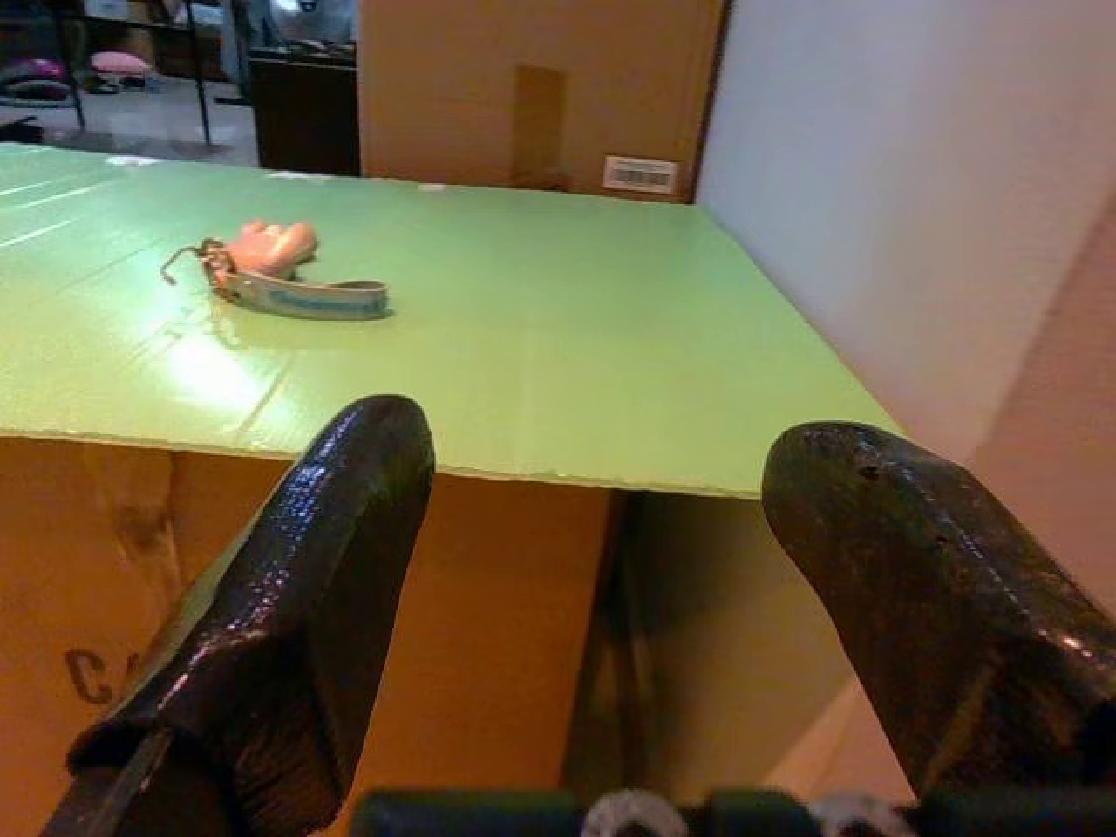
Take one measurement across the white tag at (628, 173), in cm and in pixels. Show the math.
Actual size ~ 7.4 cm
Edge pixels: (604, 171), (675, 178)
Apparent size = sqrt((675 - 604)**2 + (178 - 171)**2) = 71 px
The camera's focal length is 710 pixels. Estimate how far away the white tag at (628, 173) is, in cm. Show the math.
Depth = focal length * actual size / apparent size = 710 * 7.4 / 71 = 74.0 cm
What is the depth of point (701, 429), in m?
0.283
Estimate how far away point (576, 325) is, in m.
0.374
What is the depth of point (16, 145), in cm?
67.0
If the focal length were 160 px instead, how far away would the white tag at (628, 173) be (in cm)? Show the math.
Depth = focal length * actual size / apparent size = 160 * 7.4 / 71 = 16.7 cm
